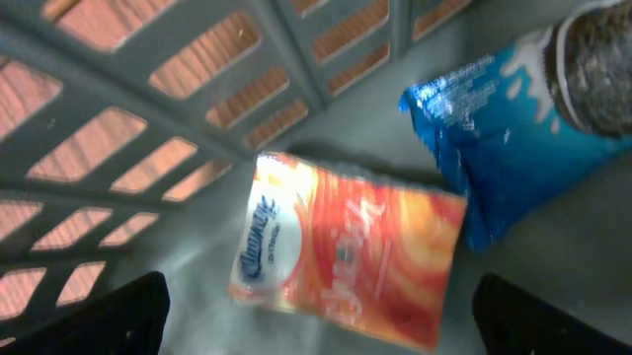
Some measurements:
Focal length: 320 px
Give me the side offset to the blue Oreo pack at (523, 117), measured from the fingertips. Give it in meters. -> right: 0.067
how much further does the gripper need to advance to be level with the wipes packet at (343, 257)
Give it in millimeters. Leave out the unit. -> 10
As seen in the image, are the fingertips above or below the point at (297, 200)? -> below
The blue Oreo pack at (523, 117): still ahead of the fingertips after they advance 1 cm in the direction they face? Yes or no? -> yes
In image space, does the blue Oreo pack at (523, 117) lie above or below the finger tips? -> above
